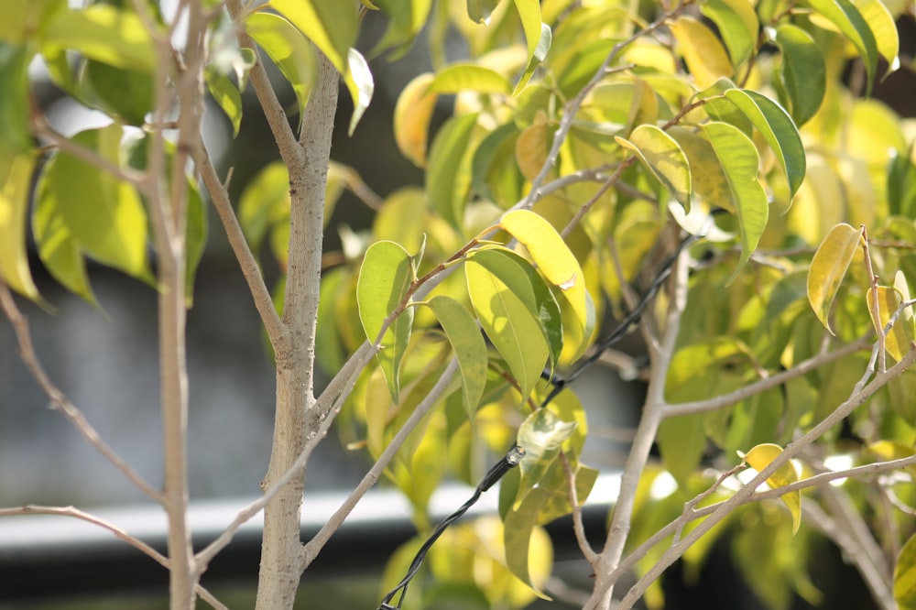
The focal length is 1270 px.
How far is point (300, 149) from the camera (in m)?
0.589
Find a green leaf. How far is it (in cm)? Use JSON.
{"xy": [384, 301], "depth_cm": 58.2}
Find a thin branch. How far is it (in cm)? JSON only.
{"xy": [376, 468], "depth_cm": 57.1}
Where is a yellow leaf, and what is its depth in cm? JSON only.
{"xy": [831, 268], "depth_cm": 60.7}
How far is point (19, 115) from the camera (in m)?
0.437
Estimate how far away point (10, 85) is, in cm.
43.5
